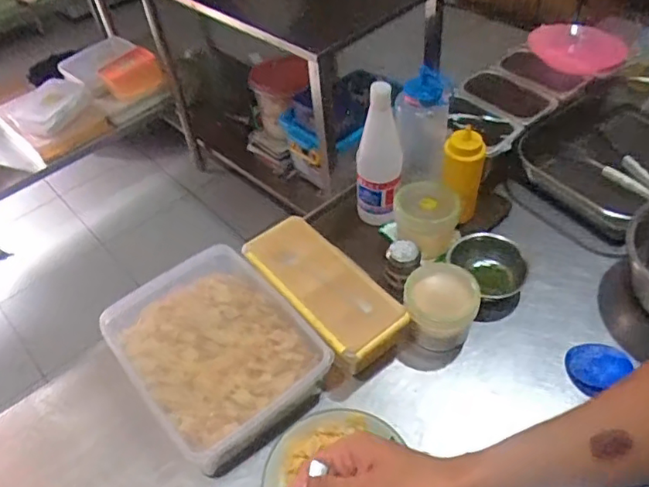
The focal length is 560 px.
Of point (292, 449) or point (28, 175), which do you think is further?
point (28, 175)

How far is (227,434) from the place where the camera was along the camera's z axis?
0.680 metres

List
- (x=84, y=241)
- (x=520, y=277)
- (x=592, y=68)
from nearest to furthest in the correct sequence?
1. (x=520, y=277)
2. (x=592, y=68)
3. (x=84, y=241)

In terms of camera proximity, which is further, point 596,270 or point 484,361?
point 596,270

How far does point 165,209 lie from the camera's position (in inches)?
81.65

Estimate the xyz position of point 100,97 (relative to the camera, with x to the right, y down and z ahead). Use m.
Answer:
(-0.735, -0.479, 1.831)

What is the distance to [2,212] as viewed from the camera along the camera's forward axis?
6.646ft

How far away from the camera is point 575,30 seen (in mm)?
1076

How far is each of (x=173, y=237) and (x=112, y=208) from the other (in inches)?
10.21

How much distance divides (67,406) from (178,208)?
1353 mm

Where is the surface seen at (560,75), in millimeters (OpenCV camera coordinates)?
(432, -307, 1019)

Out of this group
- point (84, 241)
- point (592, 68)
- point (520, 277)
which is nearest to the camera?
point (520, 277)

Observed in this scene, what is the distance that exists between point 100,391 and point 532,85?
88.4 cm

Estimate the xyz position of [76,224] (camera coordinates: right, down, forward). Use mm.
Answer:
(-906, -71, 2043)

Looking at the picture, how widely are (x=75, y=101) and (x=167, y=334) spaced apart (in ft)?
3.993

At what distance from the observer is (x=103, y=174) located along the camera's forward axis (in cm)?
211.9

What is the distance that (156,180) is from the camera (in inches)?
82.94

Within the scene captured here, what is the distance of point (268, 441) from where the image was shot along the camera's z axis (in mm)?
709

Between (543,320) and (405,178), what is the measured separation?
34.3cm

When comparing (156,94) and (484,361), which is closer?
(484,361)

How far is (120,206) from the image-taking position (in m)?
2.076

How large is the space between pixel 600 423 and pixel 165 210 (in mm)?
1851

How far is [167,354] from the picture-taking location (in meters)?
0.754
